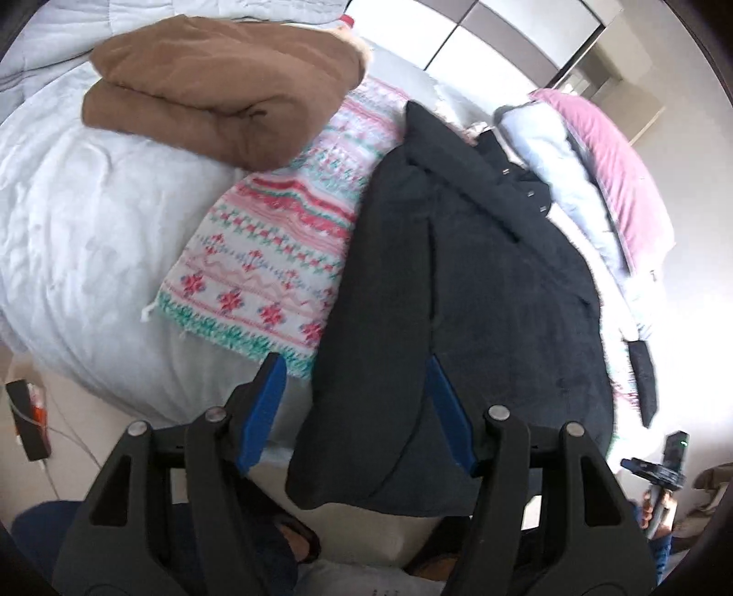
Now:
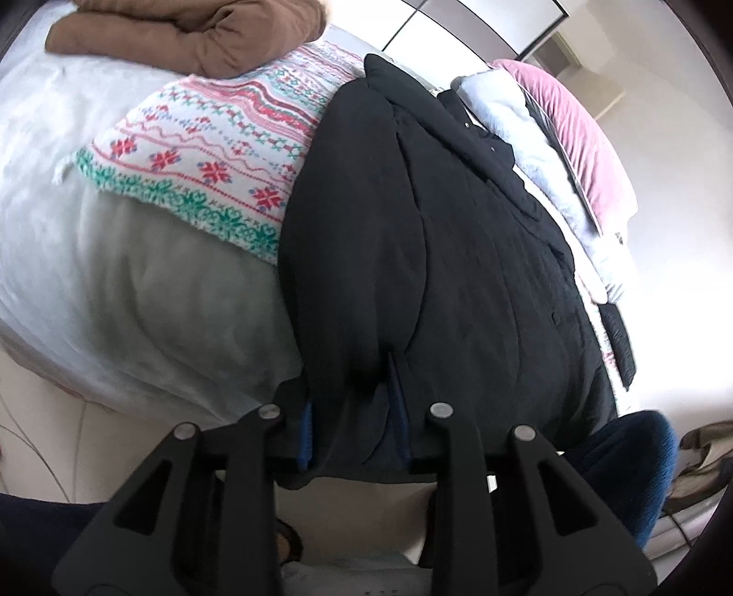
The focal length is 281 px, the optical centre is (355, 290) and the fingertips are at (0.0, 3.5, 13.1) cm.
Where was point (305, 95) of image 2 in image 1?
[344, 180]
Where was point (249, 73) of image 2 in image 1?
[292, 161]
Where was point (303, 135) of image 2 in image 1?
[341, 244]
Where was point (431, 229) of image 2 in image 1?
[443, 336]
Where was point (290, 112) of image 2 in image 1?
[330, 215]
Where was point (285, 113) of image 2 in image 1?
[326, 218]
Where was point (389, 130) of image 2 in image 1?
[420, 220]
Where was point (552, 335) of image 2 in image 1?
[550, 405]
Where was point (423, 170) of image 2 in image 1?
[447, 261]
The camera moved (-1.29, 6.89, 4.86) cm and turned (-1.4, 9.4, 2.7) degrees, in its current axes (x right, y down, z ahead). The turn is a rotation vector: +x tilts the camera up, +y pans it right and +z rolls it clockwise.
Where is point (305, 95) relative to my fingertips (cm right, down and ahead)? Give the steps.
Same point in image 1: (344, 180)
Lens distortion: too large to triangulate
Depth by eye ≈ 21.7 cm
Right of the camera ≈ -4.8 cm
Down from the camera ≈ -18.5 cm
Offset = (right, down, depth) − fingertips = (-4.8, -18.5, 21.7) − (0.0, 3.5, 13.1) = (-4.8, -22.0, 8.6) cm
Between the fingers? no
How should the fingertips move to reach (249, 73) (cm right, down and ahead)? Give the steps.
Same point in image 1: (292, 161)
Lens distortion: too large to triangulate
Depth by eye ≈ 18.6 cm
Right of the camera ≈ -9.7 cm
Down from the camera ≈ -19.9 cm
Offset = (right, down, depth) − fingertips = (-9.7, -19.9, 18.6) − (0.0, 3.5, 13.1) = (-9.7, -23.4, 5.5) cm
Between the fingers? no
